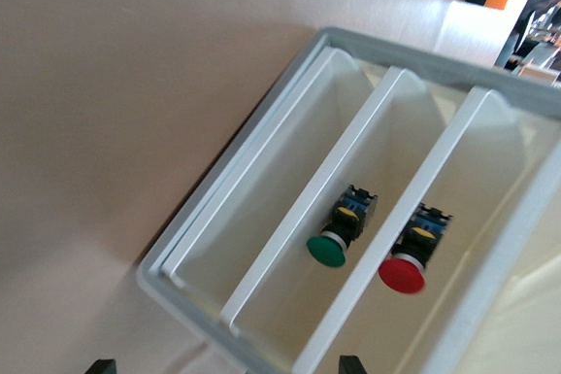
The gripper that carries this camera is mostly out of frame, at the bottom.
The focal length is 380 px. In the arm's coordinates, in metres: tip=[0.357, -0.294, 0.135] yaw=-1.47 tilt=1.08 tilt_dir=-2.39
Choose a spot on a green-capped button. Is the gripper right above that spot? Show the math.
Green-capped button: pixel (333, 243)
Spot straight below the gripper: (51, 205)
Offset right in the image ≈ 0.163 m
Offset up in the image ≈ -0.102 m
Image right, in the arm's axes = (cos(yaw), sin(yaw)) = (cos(-1.47), sin(-1.47)) = (0.101, -0.995)
Image up, in the arm's axes = (-sin(yaw), cos(yaw)) = (0.995, 0.101)
Move = offset right × image right + offset up × image up = 0.163 × (0.101, -0.995) + (-0.102) × (0.995, 0.101) = (-0.085, -0.172) m
New position = tip + move = (0.357, -0.294) + (-0.085, -0.172) = (0.272, -0.466) m
Distance to move = √((-0.085)² + (-0.172)²) = 0.192 m
Lined up (within 0.02 m)? 0.192 ≥ 0.02, so no
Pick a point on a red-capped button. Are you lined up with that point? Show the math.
Red-capped button: pixel (405, 268)
Spot straight below the gripper: (51, 205)
Offset right in the image ≈ 0.163 m
Offset up in the image ≈ -0.082 m
Image right, in the arm's axes = (cos(yaw), sin(yaw)) = (cos(-1.47), sin(-1.47)) = (0.101, -0.995)
Image up, in the arm's axes = (-sin(yaw), cos(yaw)) = (0.995, 0.101)
Move = offset right × image right + offset up × image up = 0.163 × (0.101, -0.995) + (-0.082) × (0.995, 0.101) = (-0.065, -0.170) m
New position = tip + move = (0.357, -0.294) + (-0.065, -0.170) = (0.292, -0.464) m
Distance to move = √((-0.065)² + (-0.170)²) = 0.182 m
Lined up (within 0.02 m)? 0.182 ≥ 0.02, so no
